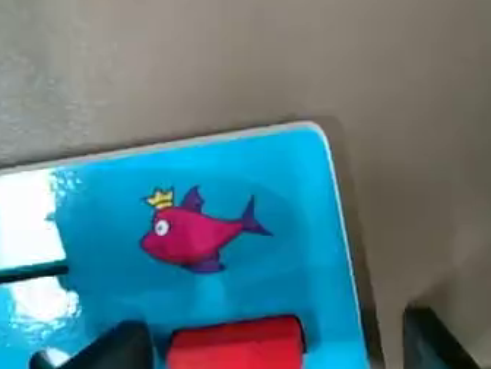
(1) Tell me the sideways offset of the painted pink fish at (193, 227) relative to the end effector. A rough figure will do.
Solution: 2 centimetres left.
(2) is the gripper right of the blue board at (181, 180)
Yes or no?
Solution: Yes.
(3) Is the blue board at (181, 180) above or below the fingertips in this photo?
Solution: Above.
